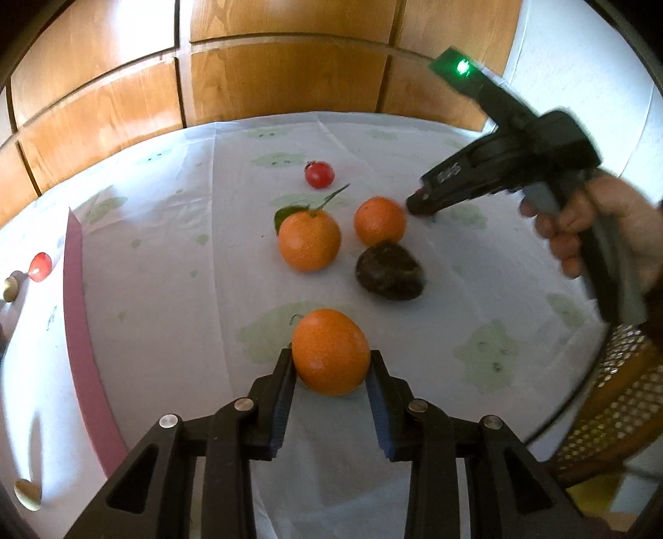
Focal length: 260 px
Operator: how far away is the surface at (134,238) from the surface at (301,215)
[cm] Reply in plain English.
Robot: The straight-line distance between the surface at (301,215) and the surface at (134,238) is 15.3 cm.
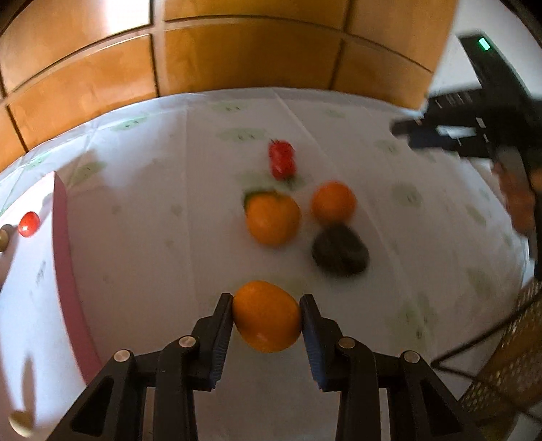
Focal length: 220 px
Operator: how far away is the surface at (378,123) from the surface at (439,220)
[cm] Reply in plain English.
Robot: The straight-line distance between the surface at (439,220) and the surface at (378,123) is 25.4 cm.
